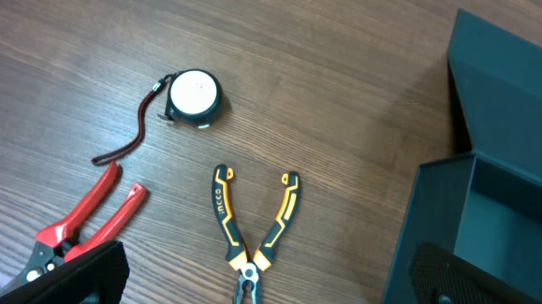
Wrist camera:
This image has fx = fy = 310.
Q: the camera and point <134, 40> less than 6 inches apart?
A: No
Q: the camera and point <522, 11> less than 7 inches apart?
A: No
Q: the camera and point <440, 284> less than 6 inches apart?
A: Yes
Q: the camera and point <158, 168> less than 20 inches apart?
A: Yes
